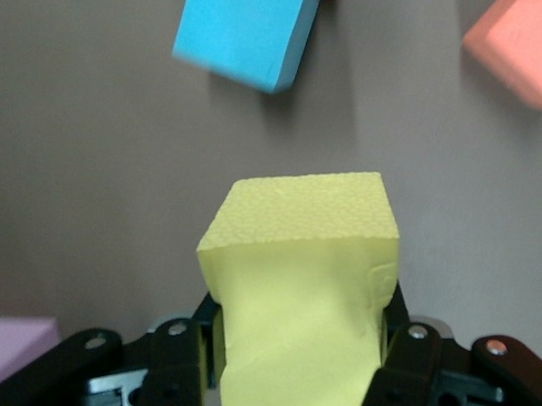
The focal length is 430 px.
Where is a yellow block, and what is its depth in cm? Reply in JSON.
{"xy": [299, 250], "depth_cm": 12.3}
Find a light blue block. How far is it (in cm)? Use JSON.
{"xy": [250, 9], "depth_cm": 22.9}
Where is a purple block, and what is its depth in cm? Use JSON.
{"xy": [12, 342], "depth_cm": 32.4}
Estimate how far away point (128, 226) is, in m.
0.327
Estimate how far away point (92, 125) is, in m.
0.312
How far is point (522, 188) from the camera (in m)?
0.294
